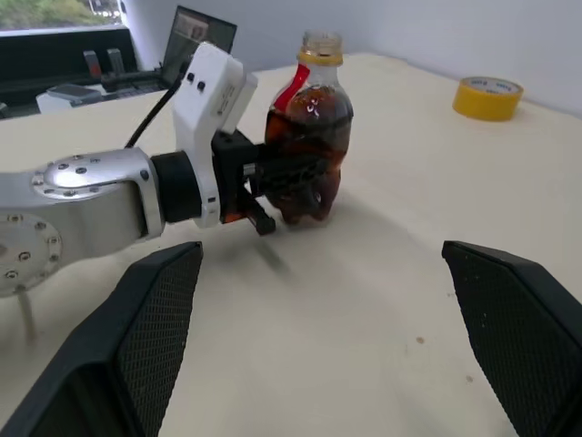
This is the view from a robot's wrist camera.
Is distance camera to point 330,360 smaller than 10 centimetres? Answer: no
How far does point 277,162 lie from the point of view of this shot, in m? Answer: approx. 0.254 metres
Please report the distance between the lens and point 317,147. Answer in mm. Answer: approx. 266 millimetres
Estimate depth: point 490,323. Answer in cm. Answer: approx. 8.0 centimetres
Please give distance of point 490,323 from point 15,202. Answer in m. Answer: approx. 0.207 metres
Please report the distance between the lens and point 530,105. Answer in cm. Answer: approx. 54.5 centimetres
